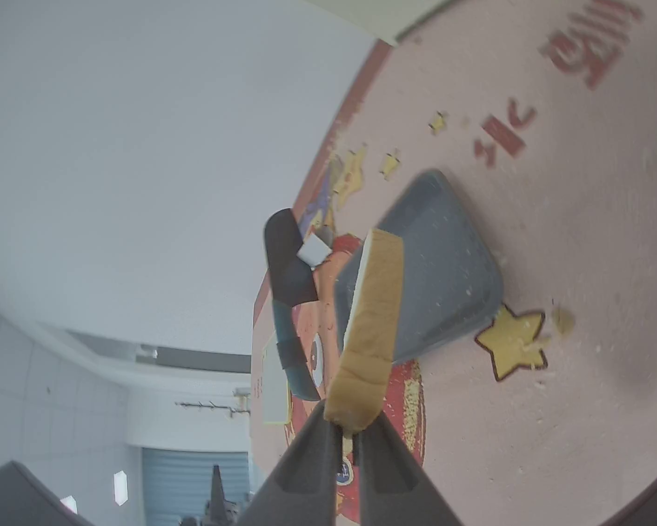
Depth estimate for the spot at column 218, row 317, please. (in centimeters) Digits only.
107.6
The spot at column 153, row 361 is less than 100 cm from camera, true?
no
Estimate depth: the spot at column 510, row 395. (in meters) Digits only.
0.085
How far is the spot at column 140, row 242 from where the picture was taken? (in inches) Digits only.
24.2
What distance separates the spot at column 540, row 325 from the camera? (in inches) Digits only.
3.2
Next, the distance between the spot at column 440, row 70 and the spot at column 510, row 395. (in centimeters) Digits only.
24.1
